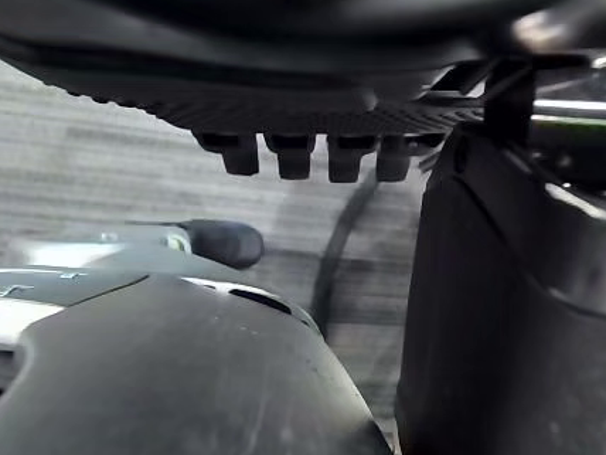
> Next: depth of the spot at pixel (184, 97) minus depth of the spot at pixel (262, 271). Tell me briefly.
About -0.536 m.
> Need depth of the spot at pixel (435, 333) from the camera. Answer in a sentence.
The camera is 0.066 m from the spot at pixel (435, 333).
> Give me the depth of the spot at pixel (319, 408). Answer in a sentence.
It's 0.075 m away.
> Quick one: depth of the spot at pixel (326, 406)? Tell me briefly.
0.077 m, roughly.
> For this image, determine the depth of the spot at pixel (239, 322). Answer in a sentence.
It's 0.099 m away.
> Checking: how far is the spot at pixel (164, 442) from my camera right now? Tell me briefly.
Roughly 0.059 m.
